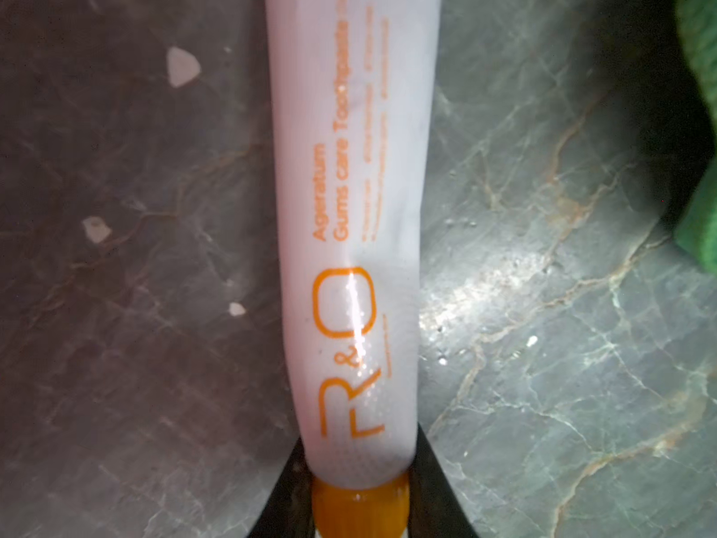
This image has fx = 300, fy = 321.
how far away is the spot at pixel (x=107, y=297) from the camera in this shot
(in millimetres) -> 90
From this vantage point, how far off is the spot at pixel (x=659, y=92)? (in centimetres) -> 9
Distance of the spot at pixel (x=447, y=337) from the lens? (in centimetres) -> 10
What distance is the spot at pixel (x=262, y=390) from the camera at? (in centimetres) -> 10
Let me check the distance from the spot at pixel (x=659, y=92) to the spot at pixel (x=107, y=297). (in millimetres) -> 172
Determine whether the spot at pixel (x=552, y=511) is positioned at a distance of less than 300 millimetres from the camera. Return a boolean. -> true
